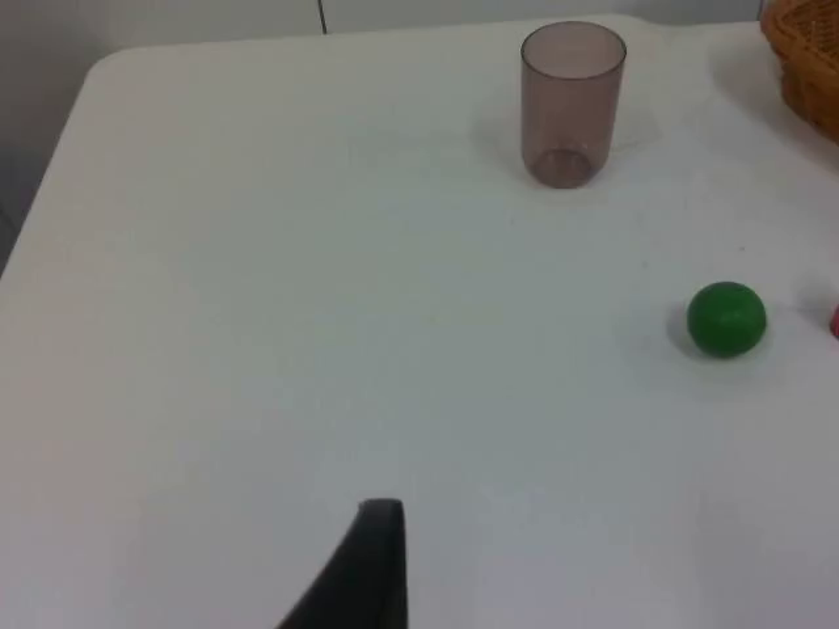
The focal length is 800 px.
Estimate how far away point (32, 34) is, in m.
0.737
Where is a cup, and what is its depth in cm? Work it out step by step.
Position in the image: (572, 101)
Opposite edges: (521, 104), (616, 104)
Size in pixels = 616 - 521 = 95 px
Physical size ≈ 6.4 cm
Distance from the camera = focal length · physical size / size in pixels = 800 · 6.4 / 95 = 53.9 cm
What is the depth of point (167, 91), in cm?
70.5
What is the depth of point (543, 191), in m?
0.594
